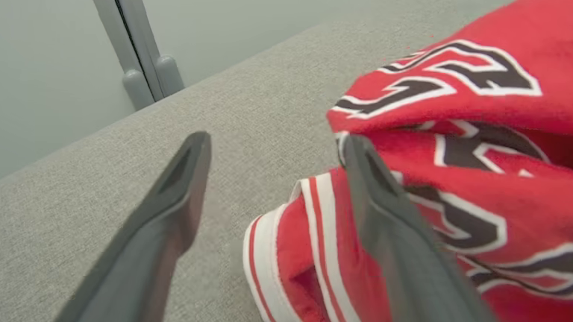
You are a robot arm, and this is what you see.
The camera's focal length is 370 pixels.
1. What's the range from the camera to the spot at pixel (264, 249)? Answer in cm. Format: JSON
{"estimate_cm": 16.9}
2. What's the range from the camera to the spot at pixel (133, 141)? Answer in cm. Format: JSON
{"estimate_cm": 30.8}
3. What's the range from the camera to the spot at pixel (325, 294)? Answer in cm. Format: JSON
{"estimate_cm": 15.0}
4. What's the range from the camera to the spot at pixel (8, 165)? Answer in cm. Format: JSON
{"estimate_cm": 58.9}
